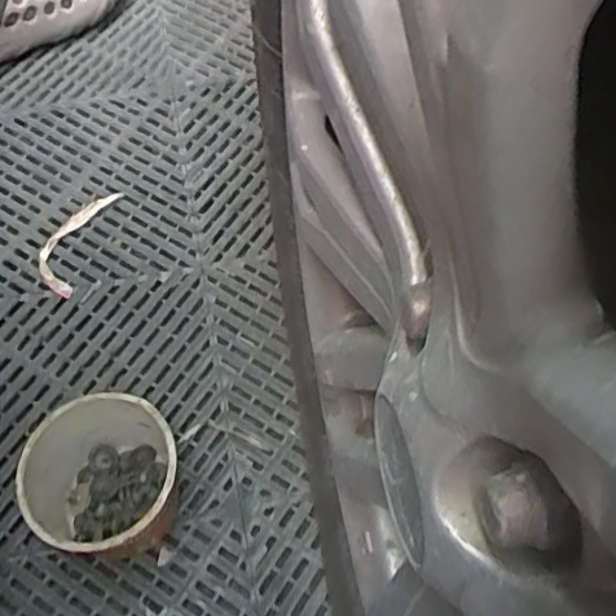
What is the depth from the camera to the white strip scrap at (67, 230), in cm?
61.1
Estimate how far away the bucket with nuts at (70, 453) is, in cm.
48.3
